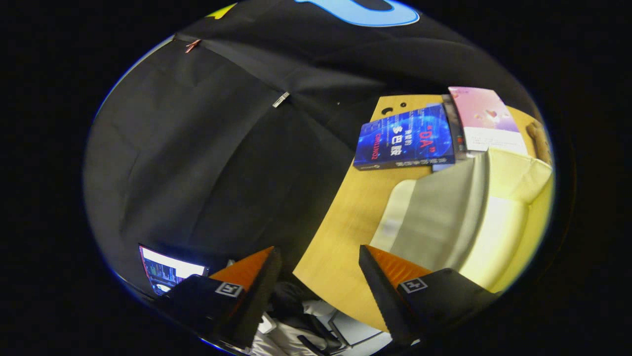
What is the distance between the camera and the blue book at (404, 138)? Round it.
35 cm
Is the spot at (233, 232) or the wooden table at (345, 222) the nearer one?
the wooden table at (345, 222)
The spot at (453, 155) is how far from the camera? Round it.
24 cm
Which one is more in the foreground, the spot at (294, 253) or the spot at (328, 237)?
the spot at (328, 237)
How much further away from here is the spot at (346, 212) than the spot at (436, 128)? Round it.
16 cm
I'd like the distance from the camera to the spot at (329, 229). Round it.
45 cm
What distance is there between the spot at (329, 229) and the wooden table at (345, 222)? Round it.
6 cm
